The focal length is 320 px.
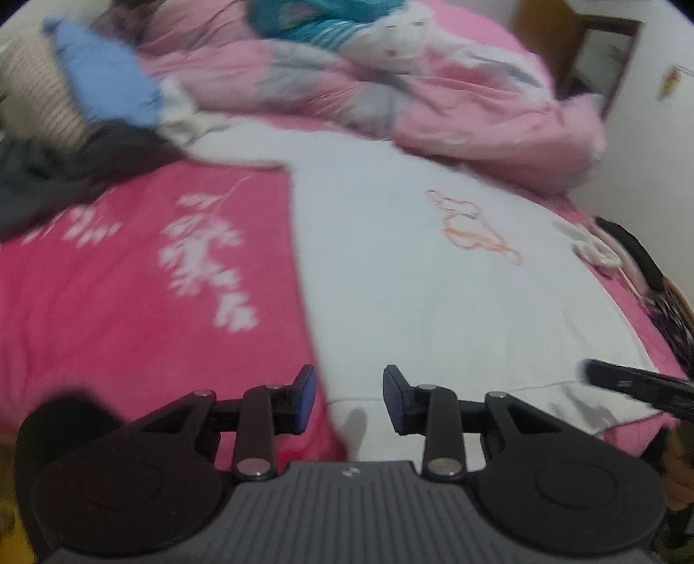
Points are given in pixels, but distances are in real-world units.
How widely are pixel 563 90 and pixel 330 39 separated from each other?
8.857 ft

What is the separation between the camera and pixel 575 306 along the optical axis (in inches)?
15.47

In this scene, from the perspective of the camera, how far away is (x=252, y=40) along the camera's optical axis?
609mm

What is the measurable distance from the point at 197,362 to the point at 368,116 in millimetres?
678

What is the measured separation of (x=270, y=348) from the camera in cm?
21.1

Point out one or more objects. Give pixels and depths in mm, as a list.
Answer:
- rumpled pink quilt [476,109]: 669 mm
- orange line drawing [466,225]: 459 mm
- pink leaf-patterned bedsheet [129,303]: 190 mm

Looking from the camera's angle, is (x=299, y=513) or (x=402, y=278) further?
(x=402, y=278)

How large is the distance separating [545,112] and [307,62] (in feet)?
2.085

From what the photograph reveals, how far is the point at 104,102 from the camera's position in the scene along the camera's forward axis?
0.239 m

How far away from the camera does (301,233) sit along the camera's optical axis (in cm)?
31.2

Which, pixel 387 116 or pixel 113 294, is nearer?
pixel 113 294

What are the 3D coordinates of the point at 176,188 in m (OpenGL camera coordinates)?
(-0.193, 0.120, -0.309)

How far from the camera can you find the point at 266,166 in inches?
15.98

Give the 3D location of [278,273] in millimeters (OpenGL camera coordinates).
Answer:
(-59, 18, -264)

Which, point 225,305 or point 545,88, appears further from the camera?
point 545,88

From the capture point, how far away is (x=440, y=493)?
53 mm

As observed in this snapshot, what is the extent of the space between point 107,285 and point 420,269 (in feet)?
0.953

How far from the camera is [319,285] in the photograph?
0.268m
